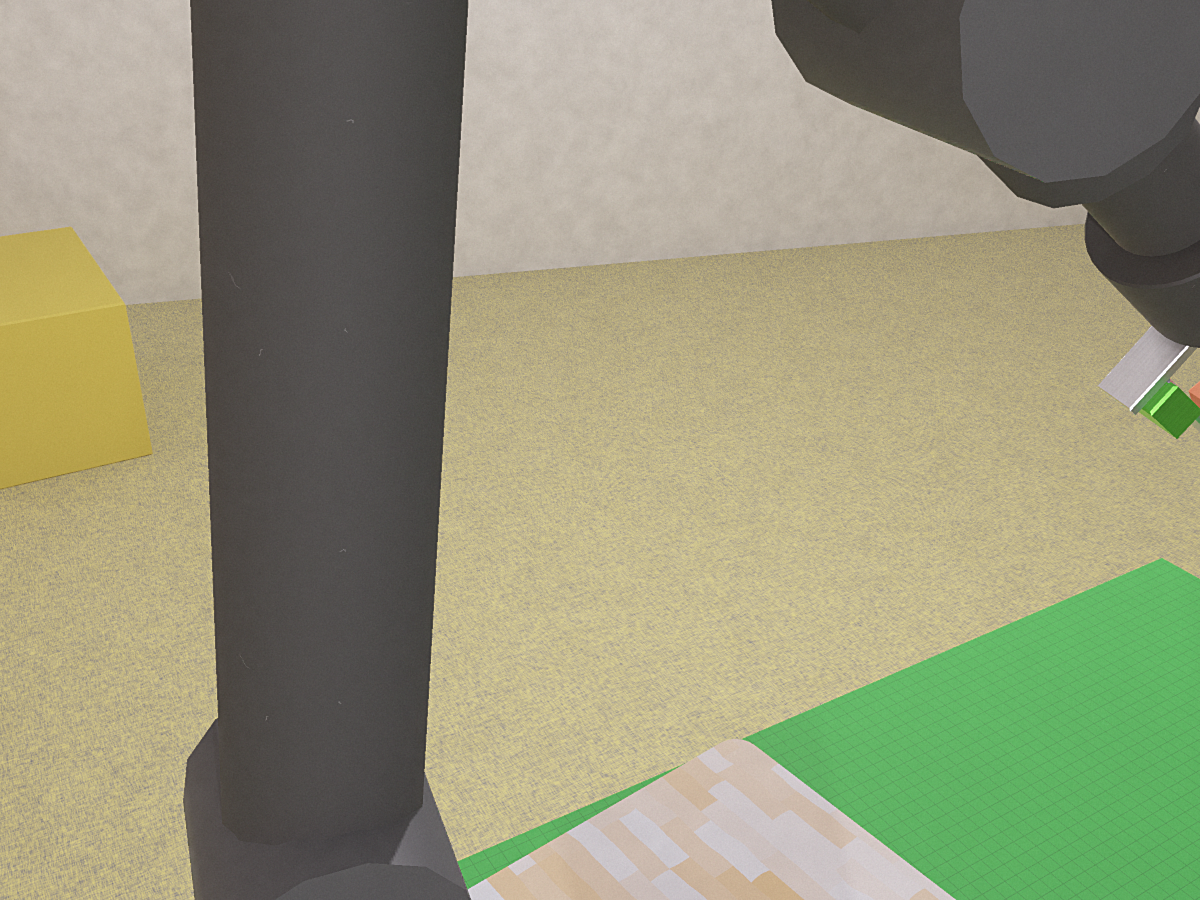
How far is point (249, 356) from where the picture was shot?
0.324 meters

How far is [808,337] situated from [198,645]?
1841 millimetres

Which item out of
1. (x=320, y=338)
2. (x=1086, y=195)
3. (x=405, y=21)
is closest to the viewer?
(x=405, y=21)

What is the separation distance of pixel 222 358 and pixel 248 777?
0.475 ft

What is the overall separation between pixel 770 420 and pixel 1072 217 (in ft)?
6.391

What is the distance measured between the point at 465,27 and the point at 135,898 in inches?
60.75

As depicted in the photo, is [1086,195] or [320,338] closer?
[320,338]

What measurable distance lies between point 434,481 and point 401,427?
0.031m

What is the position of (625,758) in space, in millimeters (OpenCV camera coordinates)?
(38, 463, 1812)

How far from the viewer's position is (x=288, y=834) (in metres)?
0.395

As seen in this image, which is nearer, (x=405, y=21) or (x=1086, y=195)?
(x=405, y=21)

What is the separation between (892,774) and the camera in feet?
2.308

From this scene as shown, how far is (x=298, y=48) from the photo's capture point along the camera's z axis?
0.938 feet

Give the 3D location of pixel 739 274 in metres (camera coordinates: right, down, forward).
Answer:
(0.424, -0.533, 3.669)

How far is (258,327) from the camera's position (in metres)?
0.319

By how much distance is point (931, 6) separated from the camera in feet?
1.001

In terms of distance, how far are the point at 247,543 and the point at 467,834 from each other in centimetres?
142.0

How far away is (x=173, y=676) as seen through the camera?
1965 millimetres

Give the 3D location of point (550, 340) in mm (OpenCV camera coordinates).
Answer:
(-131, -290, 3202)

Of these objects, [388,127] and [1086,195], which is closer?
[388,127]

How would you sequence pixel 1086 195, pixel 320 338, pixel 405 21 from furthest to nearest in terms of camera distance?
pixel 1086 195 > pixel 320 338 > pixel 405 21

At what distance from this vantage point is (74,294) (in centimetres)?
248.6

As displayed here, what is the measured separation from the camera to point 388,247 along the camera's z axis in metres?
0.313
